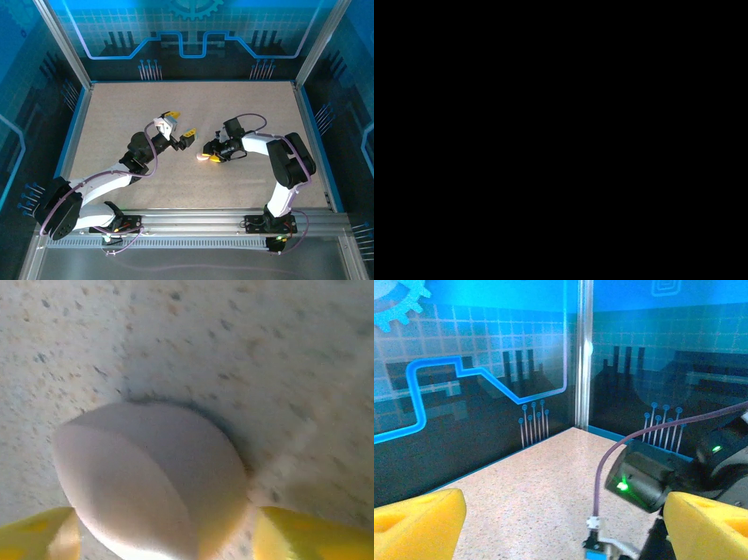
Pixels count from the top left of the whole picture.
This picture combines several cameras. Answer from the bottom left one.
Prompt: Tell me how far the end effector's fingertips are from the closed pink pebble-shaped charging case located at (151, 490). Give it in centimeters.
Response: 1.9 centimeters

